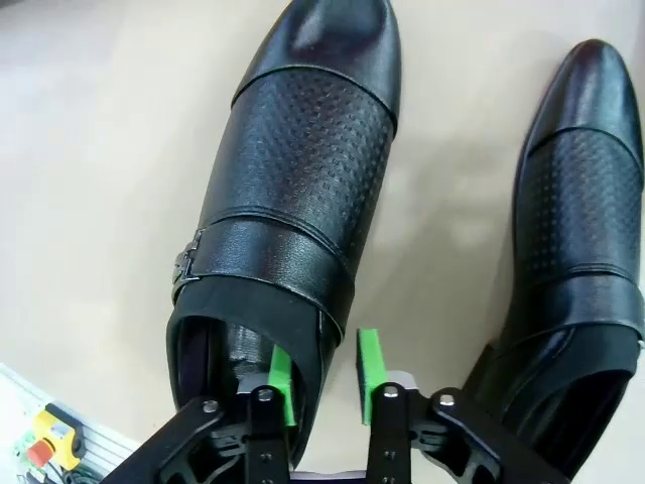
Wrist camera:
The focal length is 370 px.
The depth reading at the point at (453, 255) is 8.0 inches.
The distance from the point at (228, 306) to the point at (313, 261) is 1.3 inches.
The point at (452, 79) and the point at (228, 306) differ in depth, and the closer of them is the point at (228, 306).
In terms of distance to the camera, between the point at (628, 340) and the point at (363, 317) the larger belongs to the point at (363, 317).
